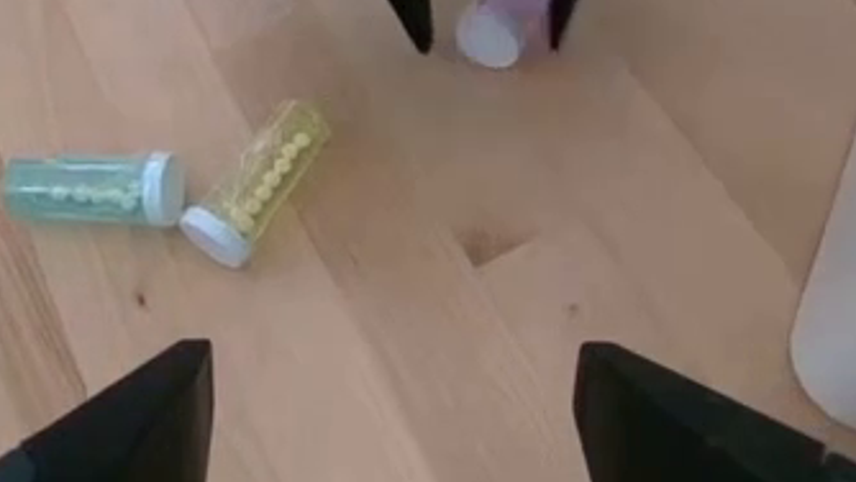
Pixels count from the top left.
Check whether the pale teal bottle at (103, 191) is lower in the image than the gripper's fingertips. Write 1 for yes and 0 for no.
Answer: 0
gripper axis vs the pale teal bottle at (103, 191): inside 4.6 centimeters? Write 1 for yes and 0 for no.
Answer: 0
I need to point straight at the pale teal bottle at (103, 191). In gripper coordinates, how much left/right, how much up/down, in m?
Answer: left by 0.093 meters, down by 0.035 meters
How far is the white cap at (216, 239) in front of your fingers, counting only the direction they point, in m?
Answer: around 0.170 meters
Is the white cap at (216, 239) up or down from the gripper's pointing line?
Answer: down
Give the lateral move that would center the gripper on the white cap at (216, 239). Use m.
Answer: left by 0.051 meters
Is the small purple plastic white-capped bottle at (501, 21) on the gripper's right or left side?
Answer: right
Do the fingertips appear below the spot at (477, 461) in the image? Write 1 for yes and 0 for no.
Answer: 0
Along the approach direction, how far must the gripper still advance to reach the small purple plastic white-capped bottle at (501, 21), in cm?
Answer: around 24.7 centimeters
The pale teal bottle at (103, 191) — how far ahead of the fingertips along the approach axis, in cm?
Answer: around 18.8 centimeters
